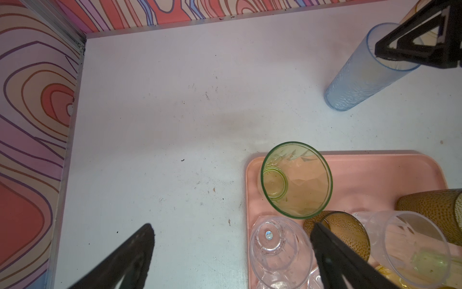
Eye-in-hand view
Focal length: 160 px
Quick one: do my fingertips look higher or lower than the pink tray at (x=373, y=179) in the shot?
In the shot, the fingertips appear lower than the pink tray at (x=373, y=179).

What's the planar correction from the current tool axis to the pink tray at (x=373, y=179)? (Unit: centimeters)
The in-plane displacement from the gripper axis to the pink tray at (x=373, y=179) amounts to 28.3 cm right and 11.8 cm down.

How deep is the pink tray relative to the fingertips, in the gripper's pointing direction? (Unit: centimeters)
The fingertips would come level with the pink tray after a forward move of 19.2 cm.

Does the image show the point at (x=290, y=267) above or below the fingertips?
The point at (x=290, y=267) appears below the fingertips in the image.

